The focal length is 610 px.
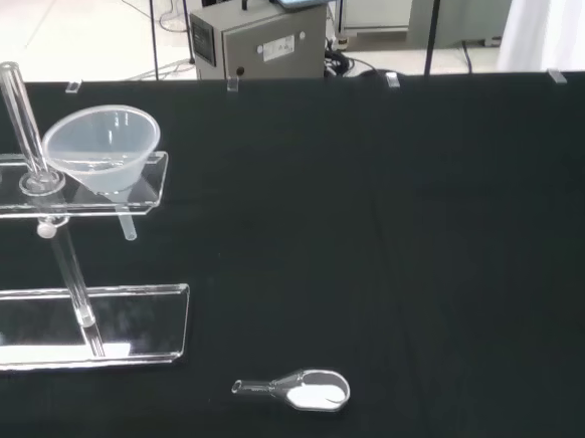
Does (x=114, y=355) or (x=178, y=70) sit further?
(x=178, y=70)

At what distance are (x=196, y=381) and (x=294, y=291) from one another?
148 mm

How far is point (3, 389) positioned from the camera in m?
0.56

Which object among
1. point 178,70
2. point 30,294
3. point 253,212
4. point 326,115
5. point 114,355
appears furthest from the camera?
point 178,70

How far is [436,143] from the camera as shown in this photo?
90.0 centimetres

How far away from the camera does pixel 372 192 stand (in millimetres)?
805

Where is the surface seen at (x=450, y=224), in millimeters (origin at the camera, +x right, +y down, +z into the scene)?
(194, 7, 757)

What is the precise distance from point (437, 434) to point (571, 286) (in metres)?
0.25

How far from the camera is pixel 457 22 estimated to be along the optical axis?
99.30 inches

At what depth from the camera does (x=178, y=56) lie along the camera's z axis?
2.58m

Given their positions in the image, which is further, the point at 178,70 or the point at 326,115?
the point at 178,70

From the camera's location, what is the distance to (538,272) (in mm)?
694

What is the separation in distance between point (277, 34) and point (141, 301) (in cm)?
140.2

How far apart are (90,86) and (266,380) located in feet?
2.14

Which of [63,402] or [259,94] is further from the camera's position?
[259,94]

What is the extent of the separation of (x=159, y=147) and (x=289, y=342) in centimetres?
40.1

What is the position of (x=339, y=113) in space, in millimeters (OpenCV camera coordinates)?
(73, -167, 965)

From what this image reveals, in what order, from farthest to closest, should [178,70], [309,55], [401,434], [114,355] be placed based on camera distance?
[178,70] > [309,55] > [114,355] > [401,434]

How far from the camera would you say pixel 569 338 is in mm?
624

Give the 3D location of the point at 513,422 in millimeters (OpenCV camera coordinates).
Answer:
(195, 180, 549)

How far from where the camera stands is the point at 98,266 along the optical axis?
69.0 centimetres

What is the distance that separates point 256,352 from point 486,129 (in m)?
0.54

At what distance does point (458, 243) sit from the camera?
731 millimetres
